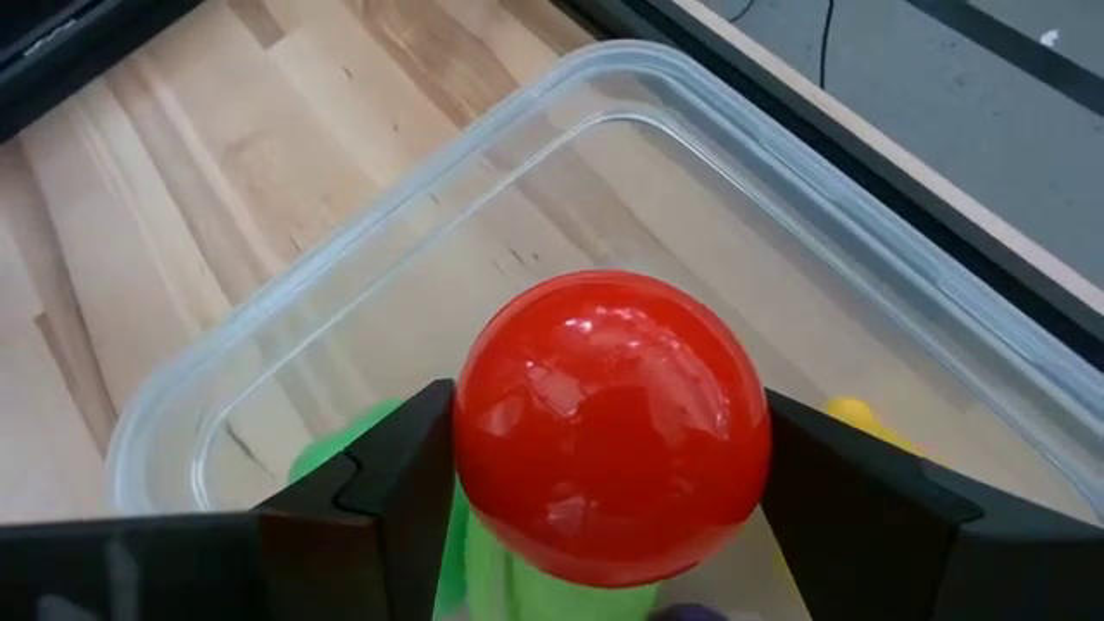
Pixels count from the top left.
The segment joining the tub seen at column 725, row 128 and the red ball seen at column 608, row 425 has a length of 3.6 inches.
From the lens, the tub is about 5.5 inches away.
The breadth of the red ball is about 1.9 inches.
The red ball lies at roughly 3.2 inches from the camera.
